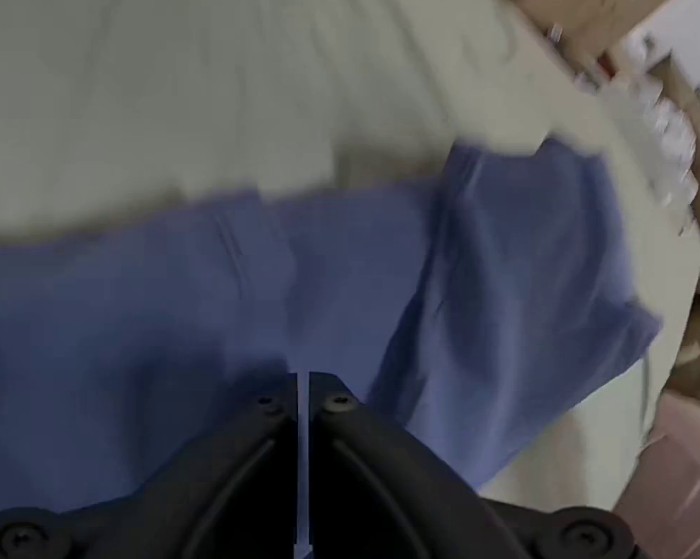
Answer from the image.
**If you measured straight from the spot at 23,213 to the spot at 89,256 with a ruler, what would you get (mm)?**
Roughly 34 millimetres

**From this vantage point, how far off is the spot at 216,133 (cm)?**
Roughly 16.3 centimetres

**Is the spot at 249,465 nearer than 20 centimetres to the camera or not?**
Yes

